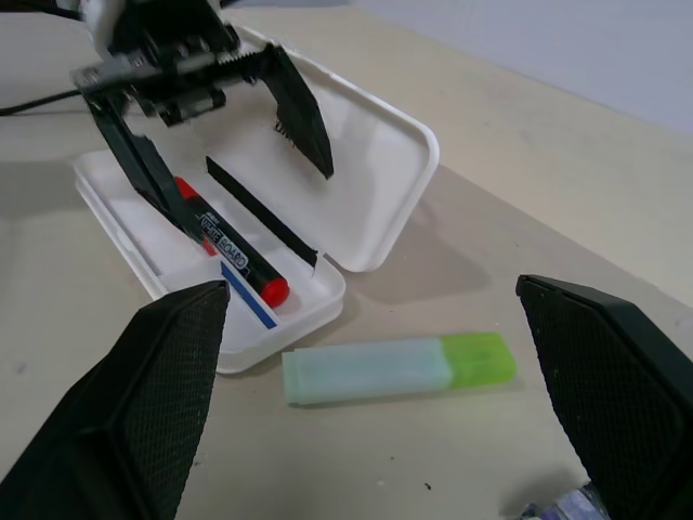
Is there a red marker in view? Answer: yes
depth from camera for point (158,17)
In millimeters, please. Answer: 185 millimeters
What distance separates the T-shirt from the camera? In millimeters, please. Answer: I can't find the T-shirt in this picture.
